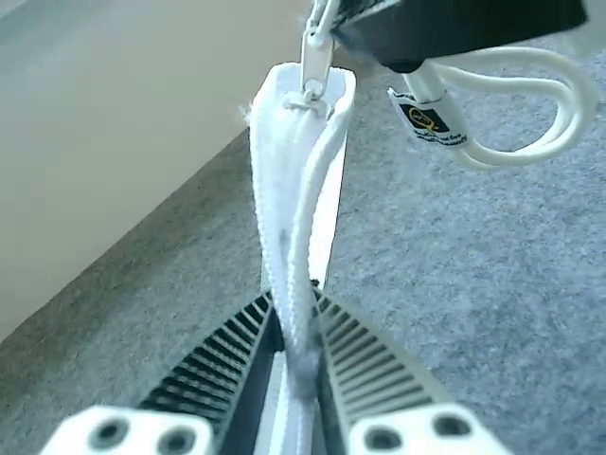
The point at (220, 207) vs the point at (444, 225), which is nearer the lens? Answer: Between the point at (444, 225) and the point at (220, 207), the nearer to the camera turns out to be the point at (444, 225).
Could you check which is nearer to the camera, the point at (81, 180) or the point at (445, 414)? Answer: Measured from the camera, the closer of the point at (81, 180) and the point at (445, 414) is the point at (445, 414).
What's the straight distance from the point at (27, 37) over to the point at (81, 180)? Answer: The straight-line distance between the point at (27, 37) and the point at (81, 180) is 151 millimetres.
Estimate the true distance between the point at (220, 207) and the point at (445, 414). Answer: The point at (220, 207) and the point at (445, 414) are 432 millimetres apart.
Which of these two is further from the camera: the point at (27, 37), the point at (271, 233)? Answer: Depth comparison of the point at (27, 37) and the point at (271, 233): the farther is the point at (27, 37).
